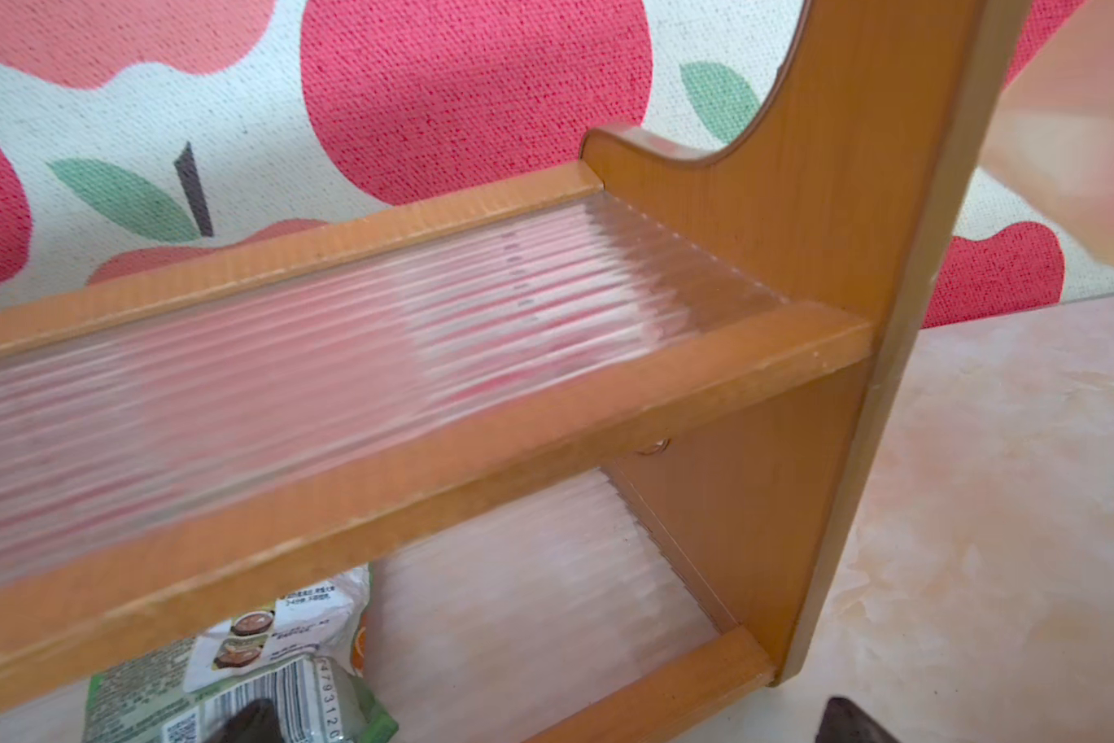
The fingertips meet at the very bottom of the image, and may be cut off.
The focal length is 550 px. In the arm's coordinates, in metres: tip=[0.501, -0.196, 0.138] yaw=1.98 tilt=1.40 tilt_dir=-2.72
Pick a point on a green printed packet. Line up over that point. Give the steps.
Green printed packet: pixel (287, 653)
Spot straight below the gripper: below the image
Error right in the image ≈ -0.104 m
Error up in the image ≈ 0.065 m
Image right, in the arm's axes = (cos(yaw), sin(yaw)) = (cos(1.98), sin(1.98)) = (-0.398, 0.917)
Image up, in the arm's axes = (-sin(yaw), cos(yaw)) = (-0.917, -0.398)
Move = error right * image right + error up * image up = -0.104 * (-0.398, 0.917) + 0.065 * (-0.917, -0.398) = (-0.018, -0.121) m
Goal = tip + move = (0.501, -0.196) + (-0.018, -0.121) = (0.483, -0.317) m
Length of the move = sqrt((-0.018)^2 + (-0.121)^2) = 0.122 m
Already lined up (within 0.02 m)? 0.122 >= 0.02, so no
